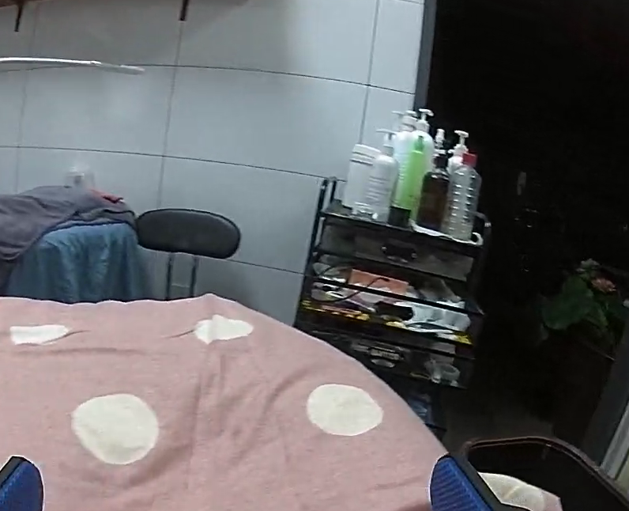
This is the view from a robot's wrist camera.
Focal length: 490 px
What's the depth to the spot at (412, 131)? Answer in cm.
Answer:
113.4
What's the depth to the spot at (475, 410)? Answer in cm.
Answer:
218.9
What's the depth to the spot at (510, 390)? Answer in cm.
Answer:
252.3
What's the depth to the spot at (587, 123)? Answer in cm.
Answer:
241.4
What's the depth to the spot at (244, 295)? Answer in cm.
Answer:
151.4
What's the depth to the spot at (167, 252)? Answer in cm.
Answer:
144.7
